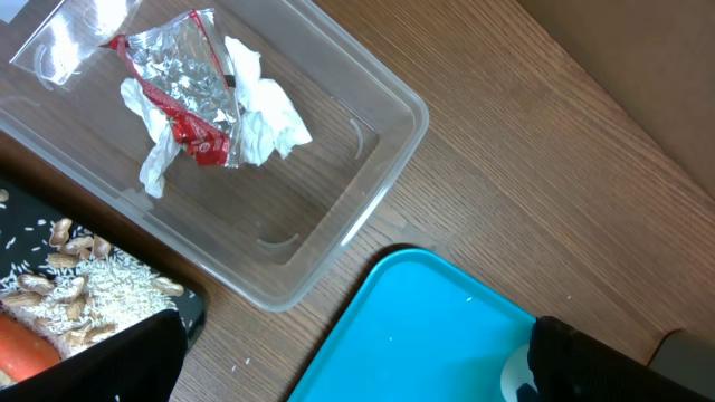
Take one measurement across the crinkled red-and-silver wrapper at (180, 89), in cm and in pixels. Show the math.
Physical span ≈ 10.7 cm
Edges: (159, 27), (206, 164)
Apparent span = √((206 − 159)² + (164 − 27)²) = 145 px
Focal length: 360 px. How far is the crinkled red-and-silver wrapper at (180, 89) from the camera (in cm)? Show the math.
Depth = focal length × physical span / apparent span = 360 × 10.7 / 145 = 26.6 cm
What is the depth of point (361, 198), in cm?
35.0
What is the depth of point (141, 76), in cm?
26.5
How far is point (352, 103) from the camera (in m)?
0.345
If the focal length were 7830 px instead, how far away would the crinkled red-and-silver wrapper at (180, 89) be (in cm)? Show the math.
Depth = focal length × physical span / apparent span = 7830 × 10.7 / 145 = 577.8 cm
